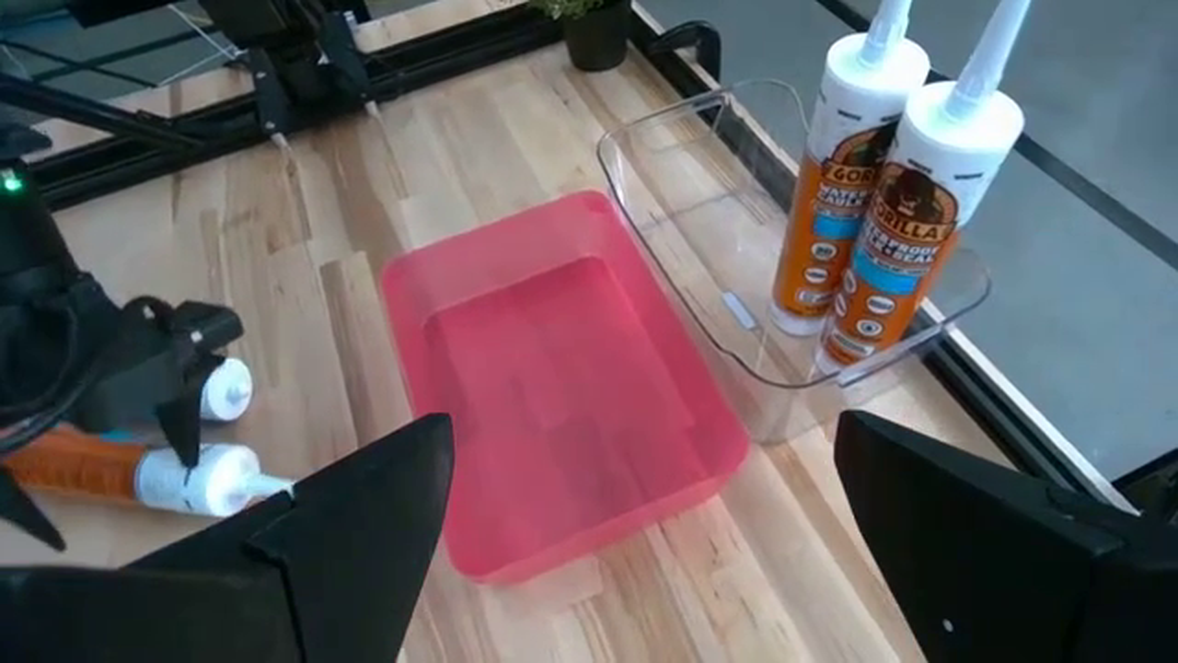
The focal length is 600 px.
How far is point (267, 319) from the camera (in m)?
0.523
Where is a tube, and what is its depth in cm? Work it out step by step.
Pixel: (959, 129)
Edges: (885, 162), (973, 213)
Apparent span = sqrt((973 - 885)^2 + (213 - 162)^2) = 102 px
True span: about 4.9 cm
Depth = focal length * true span / apparent span = 600 * 4.9 / 102 = 28.8 cm
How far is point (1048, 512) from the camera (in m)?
0.067
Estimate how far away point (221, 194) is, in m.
0.621
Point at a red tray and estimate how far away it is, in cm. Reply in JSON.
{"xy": [545, 347], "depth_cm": 48.3}
